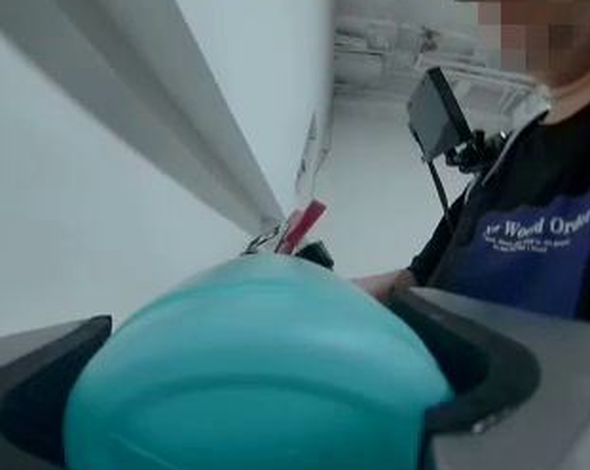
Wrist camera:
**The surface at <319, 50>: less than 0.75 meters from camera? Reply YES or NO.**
NO

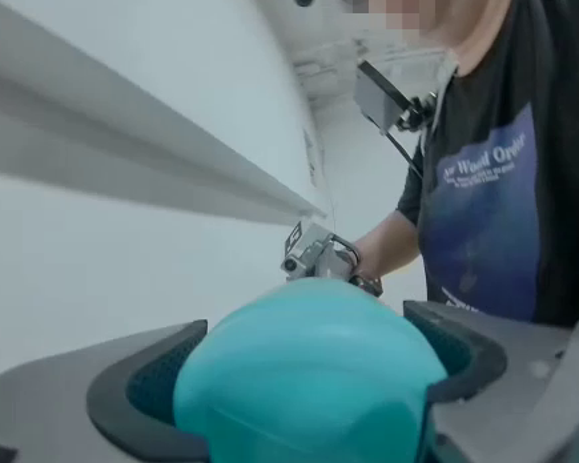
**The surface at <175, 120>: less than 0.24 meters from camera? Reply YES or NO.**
NO

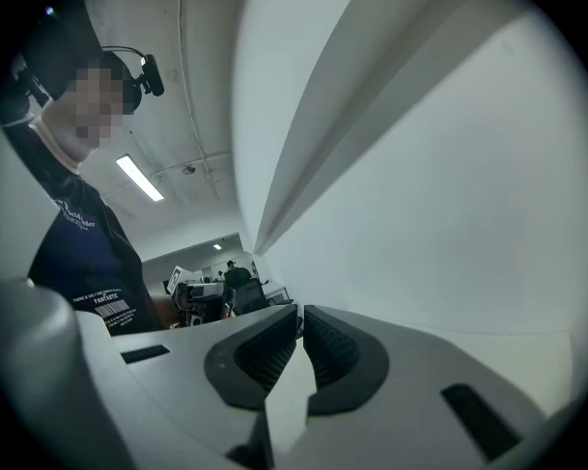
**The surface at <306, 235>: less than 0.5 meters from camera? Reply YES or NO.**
NO

